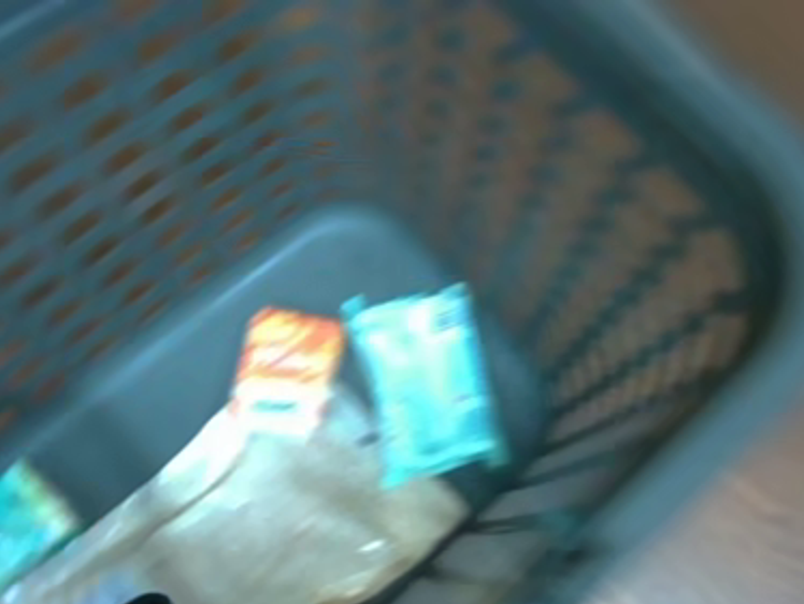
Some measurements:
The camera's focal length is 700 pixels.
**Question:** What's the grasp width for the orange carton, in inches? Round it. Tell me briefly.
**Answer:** Around 2 inches across.

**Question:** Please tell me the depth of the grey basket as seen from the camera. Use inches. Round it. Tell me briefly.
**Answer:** Its depth is about 13 inches.

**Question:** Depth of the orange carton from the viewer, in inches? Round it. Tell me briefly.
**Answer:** That's 17 inches.

